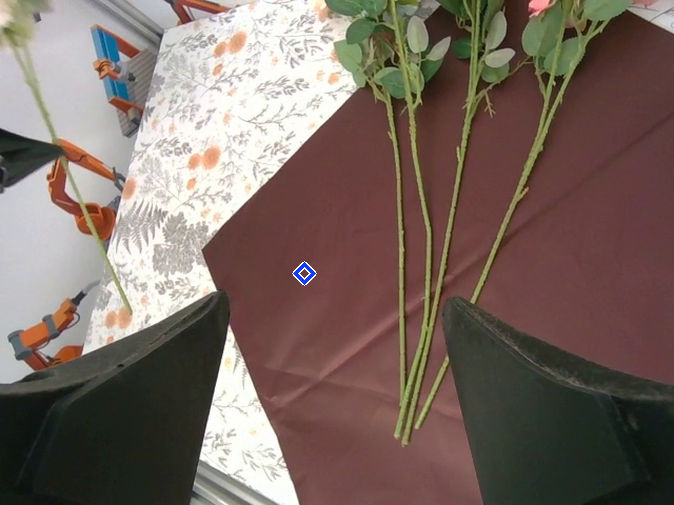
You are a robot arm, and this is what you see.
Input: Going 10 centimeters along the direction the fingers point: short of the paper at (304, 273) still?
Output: yes
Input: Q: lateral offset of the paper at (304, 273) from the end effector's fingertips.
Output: 4.2 centimeters to the left
